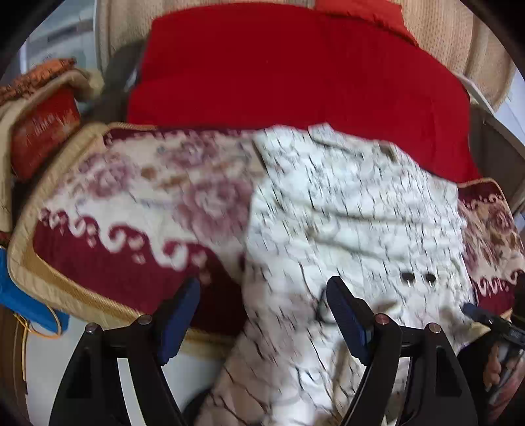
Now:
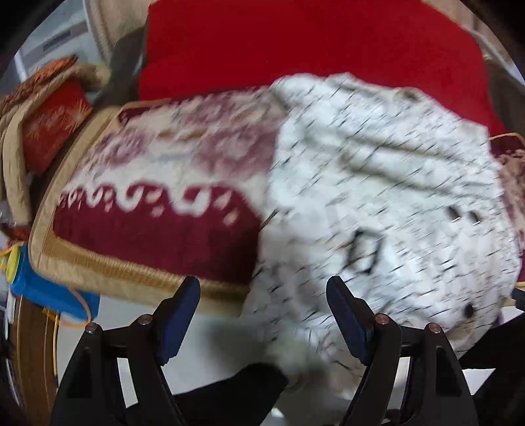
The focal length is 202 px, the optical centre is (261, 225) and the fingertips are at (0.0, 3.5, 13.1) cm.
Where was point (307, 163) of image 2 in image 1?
[279, 228]
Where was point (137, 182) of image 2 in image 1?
[119, 224]
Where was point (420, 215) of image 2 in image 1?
[375, 282]
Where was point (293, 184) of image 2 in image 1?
[266, 247]
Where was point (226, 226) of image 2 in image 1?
[203, 284]
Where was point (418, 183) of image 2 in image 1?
[378, 253]
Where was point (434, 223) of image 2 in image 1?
[388, 289]
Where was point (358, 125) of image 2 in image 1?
[328, 193]
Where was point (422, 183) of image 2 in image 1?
[381, 253]
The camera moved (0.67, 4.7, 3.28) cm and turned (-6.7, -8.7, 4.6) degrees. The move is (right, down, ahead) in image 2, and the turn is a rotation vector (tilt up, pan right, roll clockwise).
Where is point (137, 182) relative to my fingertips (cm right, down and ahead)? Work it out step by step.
Match in image 1: (119, 224)
Lens distortion: too large to triangulate
Depth ≈ 26.5 cm
Right of the camera ≈ -19.2 cm
Down from the camera ≈ -6.7 cm
From the fingertips = (right, down, depth) − fingertips = (-19.2, -6.7, 26.5) − (0.0, 3.5, 13.1) = (-19.2, -10.2, 13.4) cm
If I closed now, would that point be between the fingertips? no
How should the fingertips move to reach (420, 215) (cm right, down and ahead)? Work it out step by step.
Match in image 1: (375, 282)
Lens distortion: too large to triangulate
Depth ≈ 16.7 cm
Right of the camera ≈ 17.0 cm
Down from the camera ≈ -1.1 cm
From the fingertips = (right, down, depth) − fingertips = (17.0, -1.1, 16.7) − (0.0, 3.5, 13.1) = (17.0, -4.6, 3.6) cm
If I closed now, would that point be between the fingertips? no
